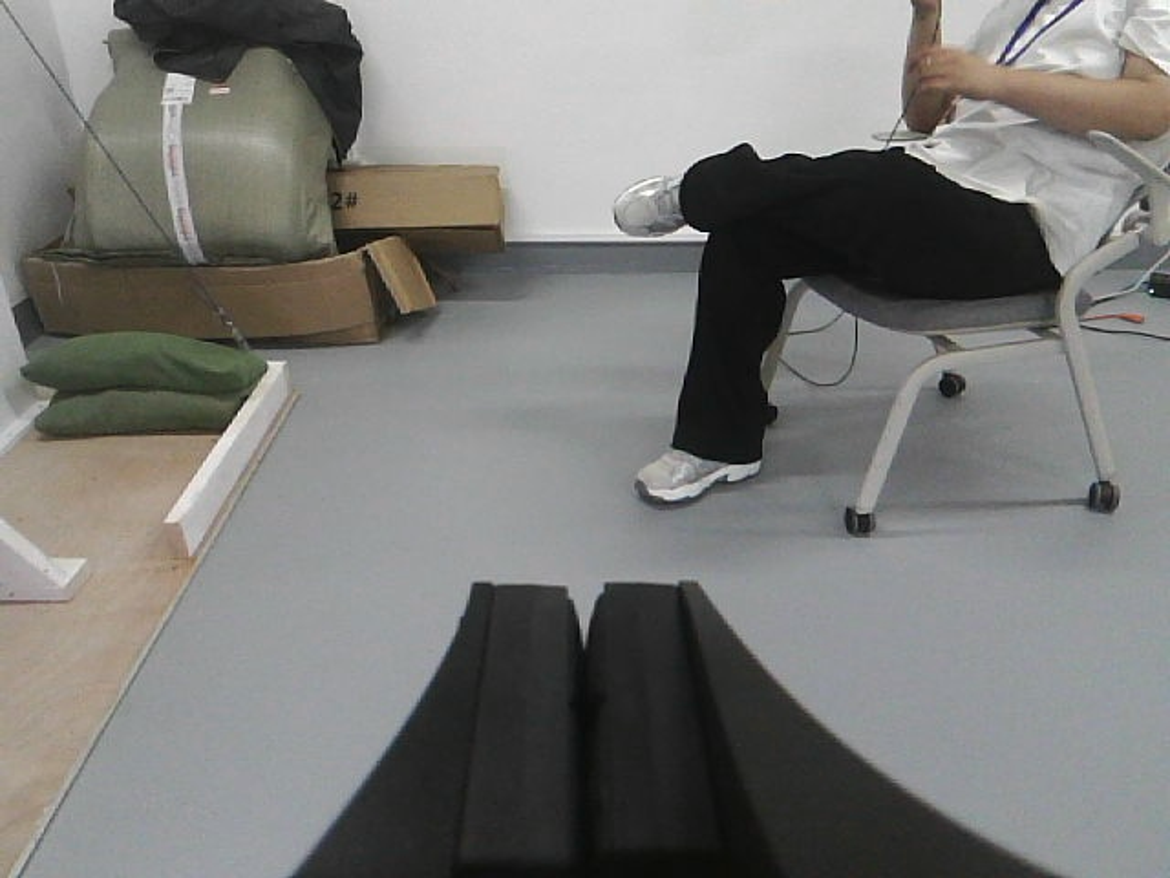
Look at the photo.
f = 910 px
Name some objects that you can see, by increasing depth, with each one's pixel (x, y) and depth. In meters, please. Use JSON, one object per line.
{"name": "gray office chair", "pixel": [969, 331], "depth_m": 1.520}
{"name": "white wooden beam", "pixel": [209, 496], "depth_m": 1.672}
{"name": "white sneaker", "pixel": [649, 207], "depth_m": 1.711}
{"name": "white sneaker", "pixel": [677, 476], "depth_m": 1.751}
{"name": "wooden board", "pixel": [106, 502], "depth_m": 1.751}
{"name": "green sandbag", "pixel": [125, 359], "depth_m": 1.927}
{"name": "green sandbag", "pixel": [106, 412], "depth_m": 1.943}
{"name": "large green sack", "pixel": [256, 145], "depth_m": 2.247}
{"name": "black jacket", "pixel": [202, 39], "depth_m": 2.341}
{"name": "cardboard box", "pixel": [348, 297], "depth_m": 2.362}
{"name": "cardboard box", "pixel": [436, 209], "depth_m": 2.536}

